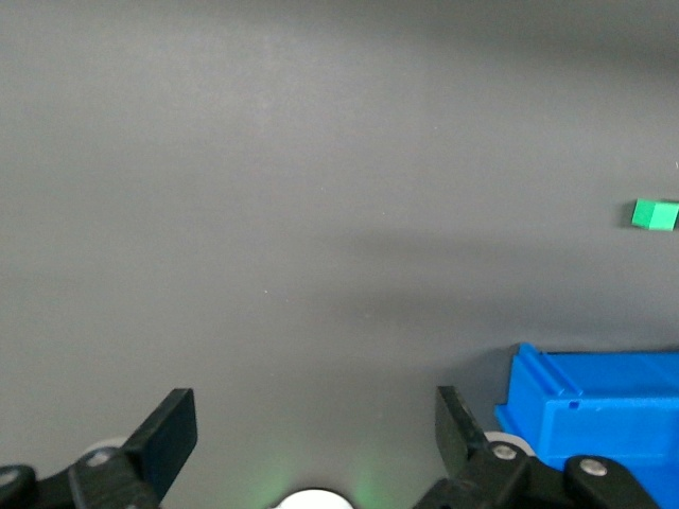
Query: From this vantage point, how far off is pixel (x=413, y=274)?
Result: about 620 mm
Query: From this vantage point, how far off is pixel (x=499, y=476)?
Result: about 95 mm
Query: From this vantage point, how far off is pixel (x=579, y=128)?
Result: about 564 mm
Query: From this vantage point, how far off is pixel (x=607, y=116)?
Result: about 560 mm
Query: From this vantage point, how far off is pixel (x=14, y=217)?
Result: about 594 mm
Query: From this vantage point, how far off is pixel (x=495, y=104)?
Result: about 555 mm
